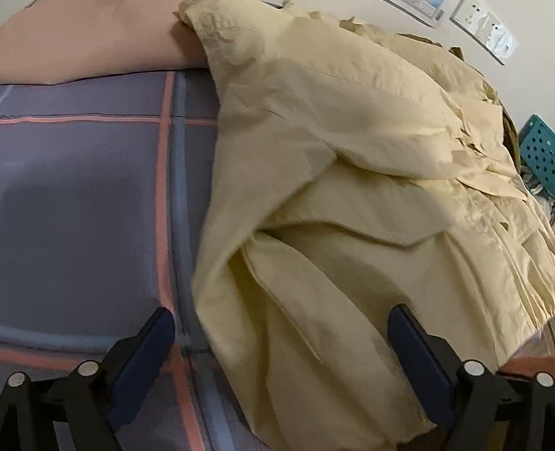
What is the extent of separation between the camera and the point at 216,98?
0.223m

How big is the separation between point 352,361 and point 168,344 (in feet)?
0.226

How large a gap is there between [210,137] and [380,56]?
19.5cm

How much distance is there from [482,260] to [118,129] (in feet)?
0.919

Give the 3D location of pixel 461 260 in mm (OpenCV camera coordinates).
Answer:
(129, 25, 171)

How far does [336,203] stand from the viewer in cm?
13.4

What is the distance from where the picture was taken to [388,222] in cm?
14.7

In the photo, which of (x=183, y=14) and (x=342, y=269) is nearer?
(x=342, y=269)

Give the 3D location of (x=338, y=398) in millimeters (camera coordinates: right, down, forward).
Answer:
(21, 61, 87)

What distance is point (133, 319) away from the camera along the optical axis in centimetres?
10.9

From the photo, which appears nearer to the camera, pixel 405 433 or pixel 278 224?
pixel 405 433

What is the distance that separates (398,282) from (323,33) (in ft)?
0.767

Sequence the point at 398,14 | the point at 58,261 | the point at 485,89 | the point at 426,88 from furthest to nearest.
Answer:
1. the point at 398,14
2. the point at 485,89
3. the point at 426,88
4. the point at 58,261

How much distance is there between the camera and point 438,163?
22.8cm

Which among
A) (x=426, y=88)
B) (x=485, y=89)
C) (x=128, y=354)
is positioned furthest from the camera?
(x=485, y=89)

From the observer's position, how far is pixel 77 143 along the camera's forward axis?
14.8 centimetres

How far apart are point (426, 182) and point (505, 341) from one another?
137 mm

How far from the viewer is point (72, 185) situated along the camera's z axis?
132 millimetres

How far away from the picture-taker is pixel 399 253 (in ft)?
0.462

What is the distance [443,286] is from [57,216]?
0.745ft

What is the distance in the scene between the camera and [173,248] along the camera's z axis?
13.6 centimetres

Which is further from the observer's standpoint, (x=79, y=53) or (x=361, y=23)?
(x=361, y=23)

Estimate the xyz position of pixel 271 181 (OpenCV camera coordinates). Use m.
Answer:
(-0.003, -0.019, 0.123)
